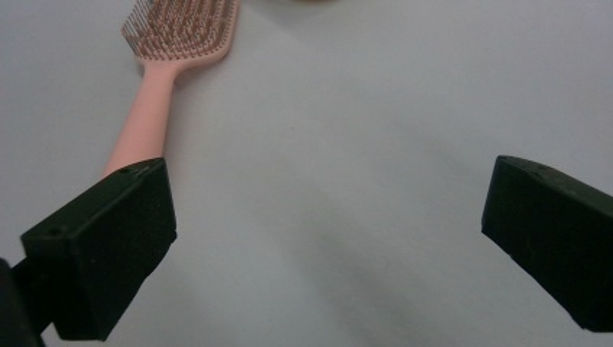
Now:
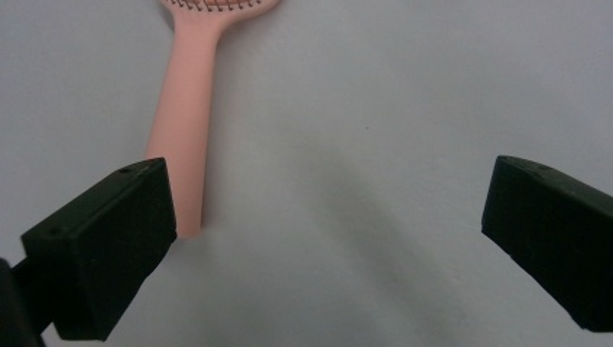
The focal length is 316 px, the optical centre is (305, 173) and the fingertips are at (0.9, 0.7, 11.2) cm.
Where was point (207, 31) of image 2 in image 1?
[167, 70]
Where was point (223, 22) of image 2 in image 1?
[179, 65]
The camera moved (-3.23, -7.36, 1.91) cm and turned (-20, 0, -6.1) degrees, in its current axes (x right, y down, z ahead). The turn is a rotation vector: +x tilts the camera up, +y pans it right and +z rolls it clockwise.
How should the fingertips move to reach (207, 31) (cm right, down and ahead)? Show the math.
In image 1: (167, 70)
Lens distortion: small
With the camera's turn undone = (167, 70) rotated by (20, 0, 6.1) degrees = (158, -93)
Disparity in y = -93 - 31 = -124 px
Pixels from centre = -93 - 173 = -266 px
Depth = (focal length · move down - pixels from centre · move ahead) / disparity = (316 · (-7.36) - (-266) · 1.91) / (-124) = (-2325.76 - (-508.06)) / (-124) = -1817.7 / (-124) = 14.7 cm
Right of the camera = (x - centre x) · depth / focal length = (207 - 305) · 14.7 / 316 = -4.6 cm
Down from the camera = (y - centre y) · depth / focal length = (31 - 173) · 14.7 / 316 = -6.6 cm
Offset = (right, down, depth) - fingertips = (-4.6, -6.6, 14.7) - (0.9, 0.7, 11.2) = (-5.5, -7.3, 3.5) cm
Between the fingers? no
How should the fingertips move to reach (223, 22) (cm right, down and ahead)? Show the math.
In image 1: (179, 65)
Lens distortion: small
With the camera's turn undone = (179, 65) rotated by (20, 0, 6.1) degrees = (172, -99)
Disparity in y = -99 - 22 = -121 px
Pixels from centre = -99 - 173 = -272 px
Depth = (focal length · move down - pixels from centre · move ahead) / disparity = (316 · (-7.36) - (-272) · 1.91) / (-121) = (-2325.76 - (-519.52)) / (-121) = -1806.24 / (-121) = 14.9 cm
Right of the camera = (x - centre x) · depth / focal length = (223 - 305) · 14.9 / 316 = -3.9 cm
Down from the camera = (y - centre y) · depth / focal length = (22 - 173) · 14.9 / 316 = -7.1 cm
Offset = (right, down, depth) - fingertips = (-3.9, -7.1, 14.9) - (0.9, 0.7, 11.2) = (-4.8, -7.8, 3.7) cm
Between the fingers? no
